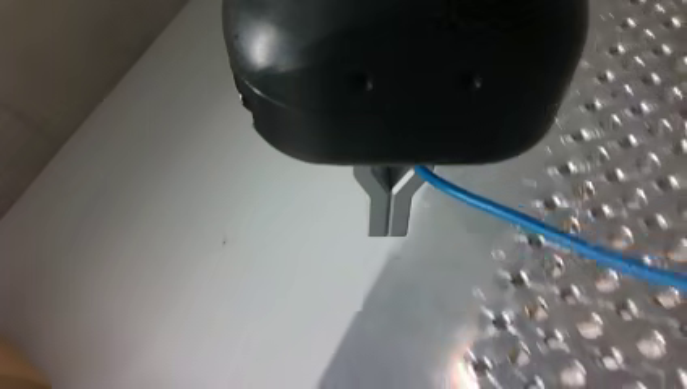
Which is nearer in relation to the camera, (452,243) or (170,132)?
(452,243)

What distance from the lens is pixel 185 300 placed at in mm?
1264

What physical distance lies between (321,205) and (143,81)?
129.1 cm

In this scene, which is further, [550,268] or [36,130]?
[36,130]

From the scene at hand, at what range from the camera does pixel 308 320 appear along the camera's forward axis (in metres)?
1.063

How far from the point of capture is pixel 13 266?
66.58 inches

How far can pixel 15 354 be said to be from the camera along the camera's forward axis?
1.428 meters

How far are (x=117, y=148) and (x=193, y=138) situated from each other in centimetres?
39.1

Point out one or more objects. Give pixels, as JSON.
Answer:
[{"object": "blue cable", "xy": [520, 219]}]

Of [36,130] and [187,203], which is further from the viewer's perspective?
[36,130]

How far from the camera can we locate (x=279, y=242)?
1.229 m

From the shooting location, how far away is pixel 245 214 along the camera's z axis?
1.345 metres

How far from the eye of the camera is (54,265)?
160.0 centimetres

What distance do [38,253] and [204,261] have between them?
2.508 feet

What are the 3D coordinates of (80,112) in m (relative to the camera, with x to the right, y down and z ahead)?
(-1.131, -0.409, 2.080)

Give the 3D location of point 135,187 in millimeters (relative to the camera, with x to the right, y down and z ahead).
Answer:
(-718, -76, 1660)

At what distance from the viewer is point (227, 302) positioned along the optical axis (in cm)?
119.6

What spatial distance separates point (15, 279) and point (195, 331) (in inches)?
34.15
